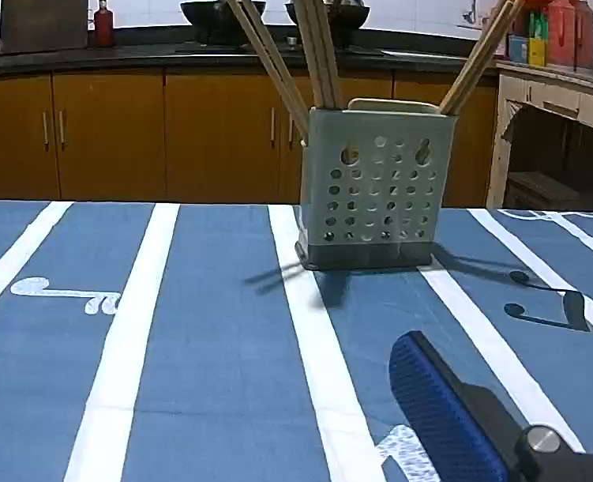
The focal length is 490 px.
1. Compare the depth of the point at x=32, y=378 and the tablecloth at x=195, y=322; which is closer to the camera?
That would be the point at x=32, y=378.
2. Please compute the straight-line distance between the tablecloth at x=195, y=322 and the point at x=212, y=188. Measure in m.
It's about 1.291 meters.
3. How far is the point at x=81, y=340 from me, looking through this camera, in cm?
I'd say 30.1 centimeters.
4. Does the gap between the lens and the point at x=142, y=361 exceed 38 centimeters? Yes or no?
No.
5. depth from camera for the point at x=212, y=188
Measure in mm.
1593 millimeters or so.
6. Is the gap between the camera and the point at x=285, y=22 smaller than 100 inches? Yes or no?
Yes.
